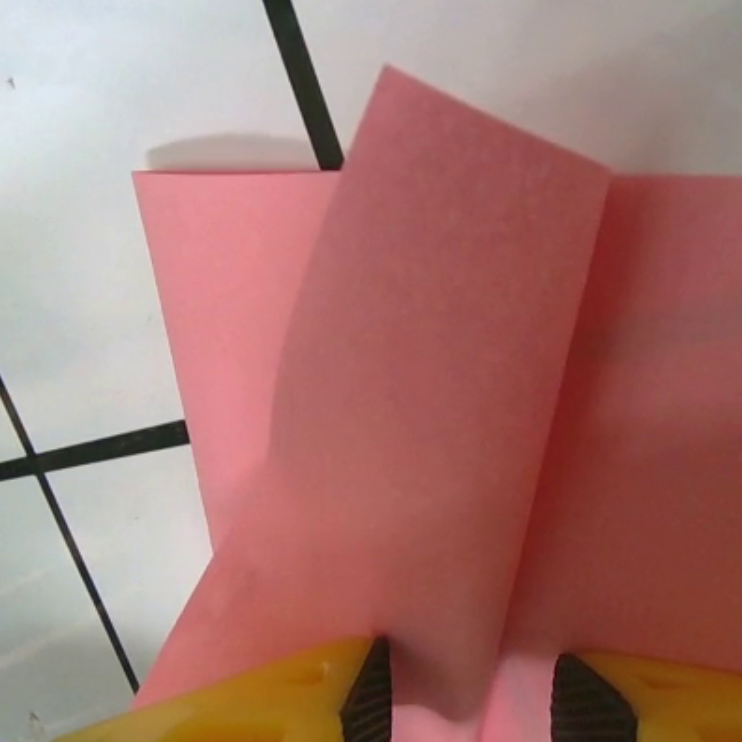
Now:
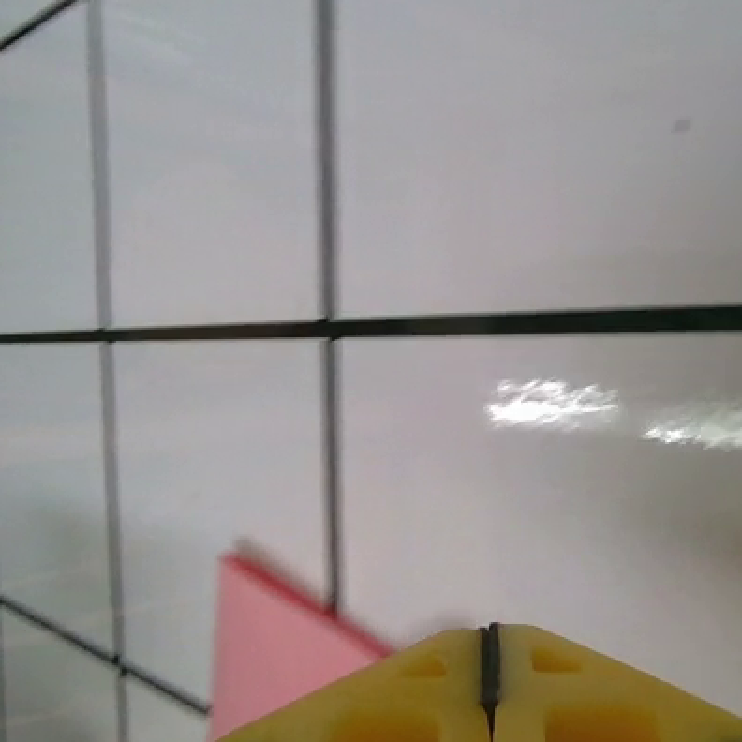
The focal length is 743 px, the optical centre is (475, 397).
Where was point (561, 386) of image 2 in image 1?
out of view
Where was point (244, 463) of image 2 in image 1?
out of view
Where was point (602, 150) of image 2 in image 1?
out of view
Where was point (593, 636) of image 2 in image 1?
out of view
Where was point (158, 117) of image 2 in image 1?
out of view
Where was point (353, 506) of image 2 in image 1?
out of view
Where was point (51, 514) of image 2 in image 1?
out of view
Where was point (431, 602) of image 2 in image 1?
out of view
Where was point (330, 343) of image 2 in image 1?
out of view
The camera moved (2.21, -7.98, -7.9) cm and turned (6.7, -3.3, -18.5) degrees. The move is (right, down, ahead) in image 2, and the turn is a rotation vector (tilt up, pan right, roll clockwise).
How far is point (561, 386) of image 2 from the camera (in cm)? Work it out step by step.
Match in image 1: out of view, so can't triangulate
Depth by eye ≈ 12.2 cm
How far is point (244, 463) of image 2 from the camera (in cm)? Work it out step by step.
Match in image 1: out of view, so can't triangulate
Depth by eye ≈ 17.7 cm
